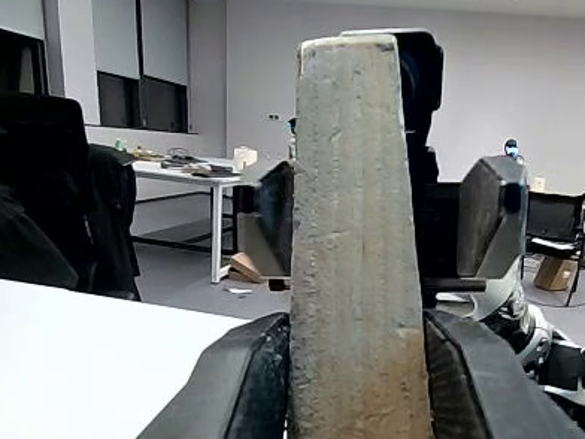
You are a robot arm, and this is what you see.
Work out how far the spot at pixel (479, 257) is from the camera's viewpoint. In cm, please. Approx. 14.2 cm
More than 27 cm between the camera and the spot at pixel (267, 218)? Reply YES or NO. NO
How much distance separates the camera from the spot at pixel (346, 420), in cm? Approx. 8.1 cm
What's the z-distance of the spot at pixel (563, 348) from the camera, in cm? Approx. 32.3 cm
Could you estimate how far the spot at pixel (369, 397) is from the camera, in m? Approx. 0.082 m
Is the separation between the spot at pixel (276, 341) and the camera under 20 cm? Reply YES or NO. YES
